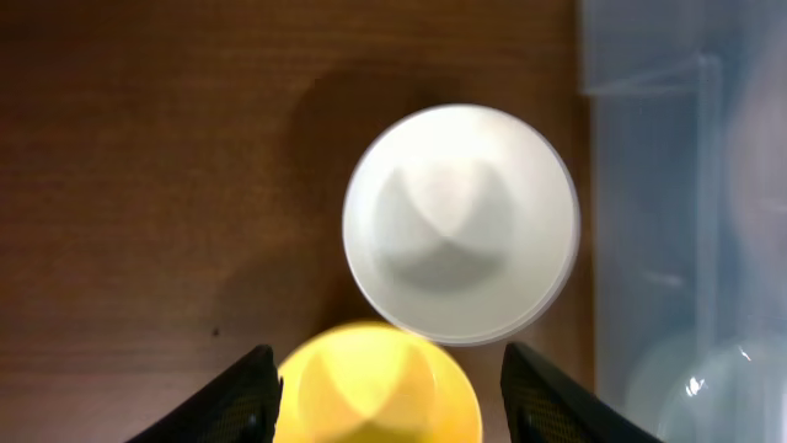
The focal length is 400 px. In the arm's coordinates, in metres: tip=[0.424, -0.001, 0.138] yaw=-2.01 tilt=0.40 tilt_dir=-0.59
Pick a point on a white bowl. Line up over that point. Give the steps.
White bowl: pixel (460, 219)
Going straight down, the gripper lands at: (378, 268)
Gap right in the picture ≈ 0.050 m
Gap up in the picture ≈ 0.027 m
Picture right, in the arm's axes = (cos(yaw), sin(yaw)) = (cos(-2.01), sin(-2.01)) = (-0.425, -0.905)
Picture up, in the arm's axes = (-sin(yaw), cos(yaw)) = (0.905, -0.425)
Move = gap right × picture right + gap up × picture up = 0.050 × (-0.425, -0.905) + 0.027 × (0.905, -0.425) = (0.003, -0.057) m
New position = tip + move = (0.424, -0.001) + (0.003, -0.057) = (0.427, -0.058) m
Distance to move = √(0.003² + (-0.057)²) = 0.057 m
Lined up to begin with (within 0.02 m)? 0.057 ≥ 0.02, so no
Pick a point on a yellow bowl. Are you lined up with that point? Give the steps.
Yellow bowl: pixel (378, 388)
Going straight down, the gripper lands at: (378, 268)
Gap right in the picture ≈ 0.000 m
Gap up in the picture ≈ -0.078 m
Picture right, in the arm's axes = (cos(yaw), sin(yaw)) = (cos(-2.01), sin(-2.01)) = (-0.425, -0.905)
Picture up, in the arm's axes = (-sin(yaw), cos(yaw)) = (0.905, -0.425)
Move = gap right × picture right + gap up × picture up = 0.000 × (-0.425, -0.905) + (-0.078) × (0.905, -0.425) = (-0.071, 0.033) m
New position = tip + move = (0.424, -0.001) + (-0.071, 0.033) = (0.353, 0.032) m
Distance to move = √((-0.071)² + 0.033²) = 0.078 m
Lined up (within 0.02 m)? 0.078 ≥ 0.02, so no
